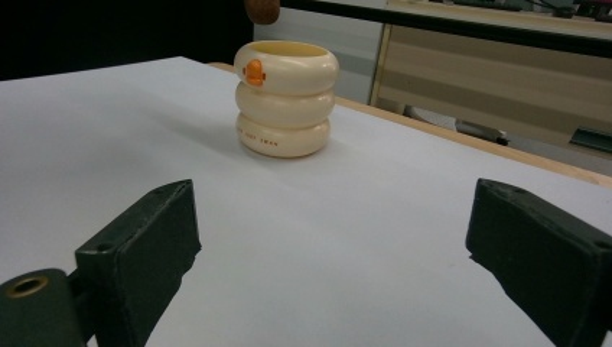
Quick one: depth of the spot at (61,57)? Use mm. Tell me briefly. -> The depth of the spot at (61,57) is 854 mm.
what's the real distance the spot at (70,191) to the spot at (595,282)
Use mm. Reply in plain English. -> Straight-line distance, the spot at (70,191) to the spot at (595,282): 306 mm.
I'd like to know the distance between the cup located at (286,99) and the spot at (85,103). Use mm. Answer in a sentence. -> Going straight from the cup located at (286,99) to the spot at (85,103) covers 284 mm.
Looking at this photo, what's the depth of the spot at (65,80)? Use mm. Answer in a sentence. -> In camera coordinates, the spot at (65,80) has a depth of 464 mm.
Tell me how much more distant the spot at (70,191) is than the spot at (595,282). Use mm. Answer in a sentence. -> Behind the spot at (595,282), at a greater camera distance, sits the spot at (70,191), by 186 mm.
How far is the spot at (391,233) to the spot at (65,80)? Use mm. Answer in a sentence. -> The straight-line distance between the spot at (391,233) and the spot at (65,80) is 514 mm.
Camera-to-cup located at (286,99) range? Use mm. Tell me briefly. -> The depth of the cup located at (286,99) is 290 mm.
Calculate the distance from the spot at (61,57) to the spot at (70,45). Use mm. Answer in a sentence. -> The Euclidean distance from the spot at (61,57) to the spot at (70,45) measures 41 mm.
